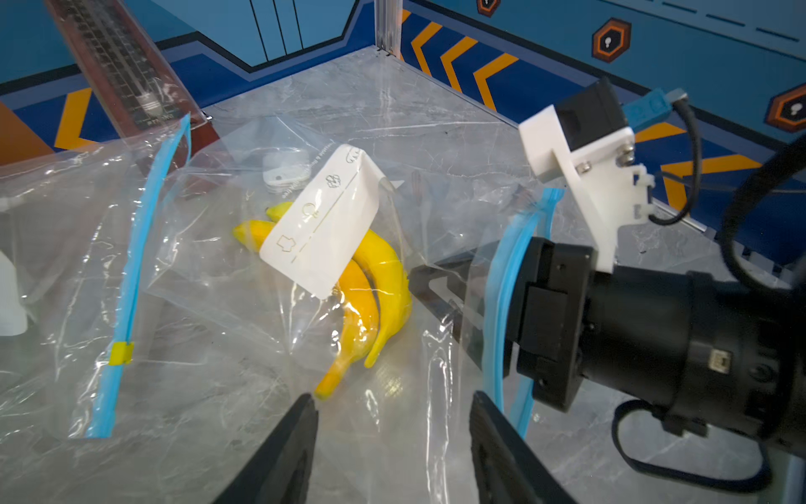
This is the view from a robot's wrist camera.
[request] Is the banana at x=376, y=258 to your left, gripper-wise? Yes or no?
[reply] Yes
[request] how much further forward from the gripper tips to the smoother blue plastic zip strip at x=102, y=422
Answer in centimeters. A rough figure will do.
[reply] 5 cm forward.
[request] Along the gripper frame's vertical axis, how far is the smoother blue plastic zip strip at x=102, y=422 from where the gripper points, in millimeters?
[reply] Shift 85 mm down.
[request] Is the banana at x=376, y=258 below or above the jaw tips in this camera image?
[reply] In the camera image, the banana at x=376, y=258 is above the jaw tips.
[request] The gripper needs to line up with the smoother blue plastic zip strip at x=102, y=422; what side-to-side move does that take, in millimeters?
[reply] Roughly 185 mm to the left.
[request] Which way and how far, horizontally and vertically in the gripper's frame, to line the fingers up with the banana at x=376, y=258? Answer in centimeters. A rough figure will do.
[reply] Move the gripper 2 cm to the left and 3 cm down.
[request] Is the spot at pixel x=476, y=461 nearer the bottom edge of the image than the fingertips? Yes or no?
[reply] Yes.
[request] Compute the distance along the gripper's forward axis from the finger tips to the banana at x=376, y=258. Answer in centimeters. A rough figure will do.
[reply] 15 cm ahead.
